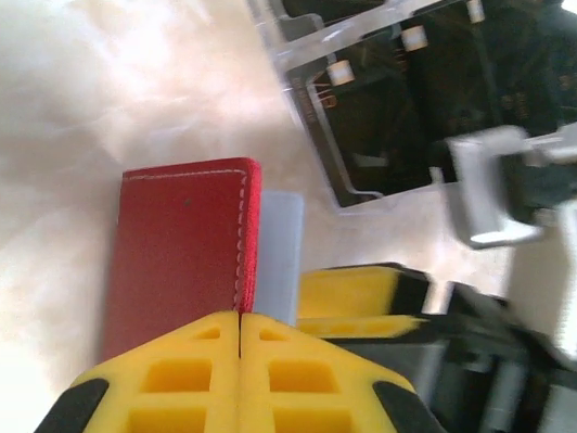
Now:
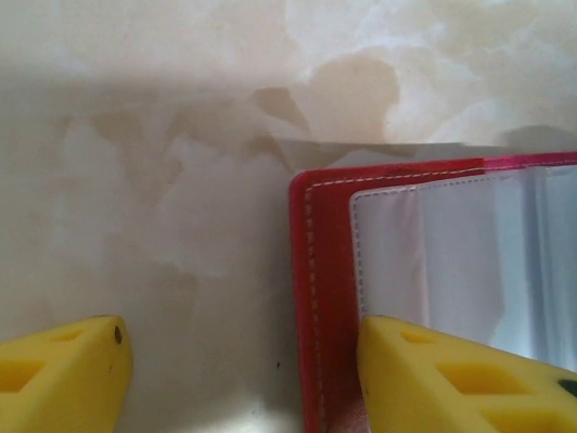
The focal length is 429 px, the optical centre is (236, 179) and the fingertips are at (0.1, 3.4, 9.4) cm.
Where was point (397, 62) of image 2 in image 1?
out of view
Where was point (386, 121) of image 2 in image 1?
out of view
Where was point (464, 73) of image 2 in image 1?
[30, 194]
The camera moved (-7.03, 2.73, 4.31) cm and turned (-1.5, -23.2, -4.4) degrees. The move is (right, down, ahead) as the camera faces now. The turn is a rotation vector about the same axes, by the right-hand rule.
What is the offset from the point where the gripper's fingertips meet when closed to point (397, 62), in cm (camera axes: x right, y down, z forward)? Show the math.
Same point in image 1: out of view, so can't triangulate
Depth ≈ 11.1 cm
Right of the camera = (x − centre x) × depth ÷ focal length = (397 − 236) × 11.1 ÷ 429 = 4.2 cm
Down from the camera = (y − centre y) × depth ÷ focal length = (62 − 179) × 11.1 ÷ 429 = -3.0 cm
From the fingertips = (right, down, depth) − fingertips = (4.2, -3.0, 11.1) − (0.1, 3.4, 9.4) = (4.1, -6.4, 1.7) cm
Between the fingers? no
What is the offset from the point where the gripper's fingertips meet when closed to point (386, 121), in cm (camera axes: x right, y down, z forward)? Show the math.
Same point in image 1: out of view, so can't triangulate
Depth ≈ 11.0 cm
Right of the camera = (x − centre x) × depth ÷ focal length = (386 − 236) × 11.0 ÷ 429 = 3.8 cm
Down from the camera = (y − centre y) × depth ÷ focal length = (121 − 179) × 11.0 ÷ 429 = -1.5 cm
From the fingertips = (right, down, depth) − fingertips = (3.8, -1.5, 11.0) − (0.1, 3.4, 9.4) = (3.7, -4.9, 1.6) cm
Between the fingers? no
